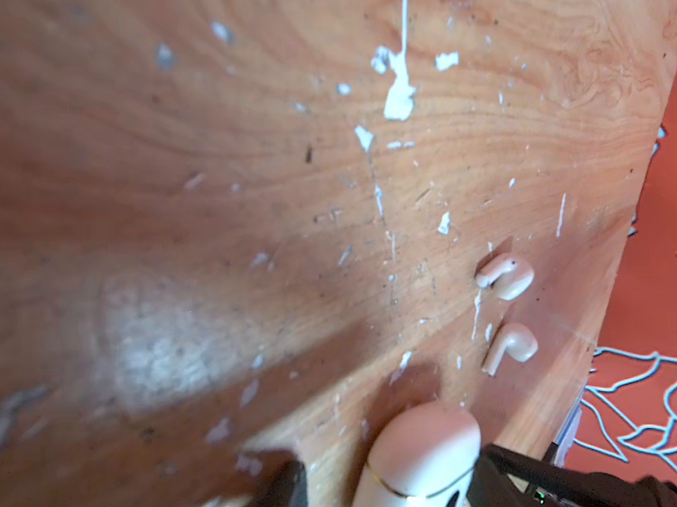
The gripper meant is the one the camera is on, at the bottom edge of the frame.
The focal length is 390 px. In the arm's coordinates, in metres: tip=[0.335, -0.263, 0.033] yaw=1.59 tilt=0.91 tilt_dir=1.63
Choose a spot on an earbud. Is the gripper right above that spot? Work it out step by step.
Earbud: pixel (507, 269)
Where the gripper would land: (333, 443)
Gap right in the image ≈ 0.092 m
Gap up in the image ≈ 0.015 m
Image right, in the arm's axes = (cos(yaw), sin(yaw)) = (cos(1.59), sin(1.59)) = (-0.019, 1.000)
Image up, in the arm's axes = (-sin(yaw), cos(yaw)) = (-1.000, -0.019)
Move = gap right × image right + gap up × image up = 0.092 × (-0.019, 1.000) + 0.015 × (-1.000, -0.019) = (-0.017, 0.092) m
Goal = tip + move = (0.335, -0.263) + (-0.017, 0.092) = (0.318, -0.171) m
Length of the move = √((-0.017)² + 0.092²) = 0.094 m
Lined up (within 0.02 m)? 0.094 ≥ 0.02, so no
